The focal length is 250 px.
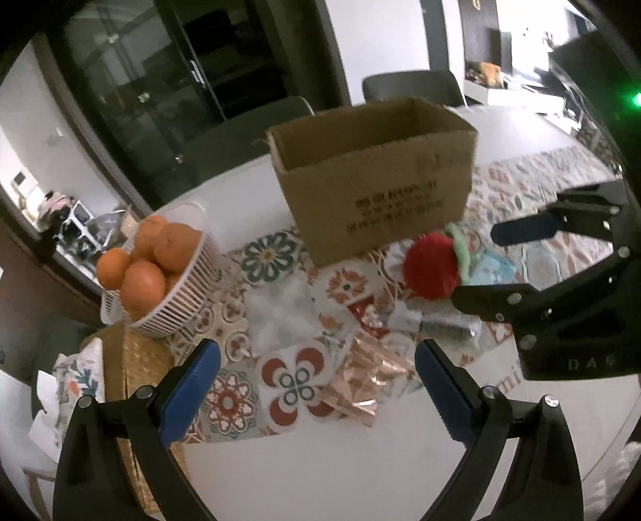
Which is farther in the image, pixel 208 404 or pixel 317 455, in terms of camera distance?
pixel 208 404

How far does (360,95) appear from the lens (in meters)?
1.172

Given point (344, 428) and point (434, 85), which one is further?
point (434, 85)

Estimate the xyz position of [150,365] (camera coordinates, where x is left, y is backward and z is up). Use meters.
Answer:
(0.228, -0.263, -0.127)

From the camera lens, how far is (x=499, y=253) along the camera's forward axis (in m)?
0.276

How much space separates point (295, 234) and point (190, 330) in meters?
0.222

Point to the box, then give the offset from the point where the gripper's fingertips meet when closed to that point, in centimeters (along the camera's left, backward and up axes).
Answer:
[381, 188], offset (-6.7, -11.4, 12.3)

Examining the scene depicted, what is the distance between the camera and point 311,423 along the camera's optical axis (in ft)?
0.750

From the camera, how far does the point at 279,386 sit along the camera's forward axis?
261 mm

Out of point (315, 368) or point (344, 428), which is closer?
point (344, 428)

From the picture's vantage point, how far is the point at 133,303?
0.829ft

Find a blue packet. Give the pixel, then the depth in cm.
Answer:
[491, 265], 24.5 cm

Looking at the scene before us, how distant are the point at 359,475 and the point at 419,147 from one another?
1.106 feet

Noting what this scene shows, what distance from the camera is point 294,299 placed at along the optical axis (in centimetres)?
32.0

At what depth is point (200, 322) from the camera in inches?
13.21

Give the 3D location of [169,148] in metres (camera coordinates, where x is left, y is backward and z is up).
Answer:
(0.925, -1.193, 0.776)

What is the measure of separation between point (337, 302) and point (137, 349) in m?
0.276

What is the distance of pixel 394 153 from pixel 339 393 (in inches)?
9.50

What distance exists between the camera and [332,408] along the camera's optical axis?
0.767 ft
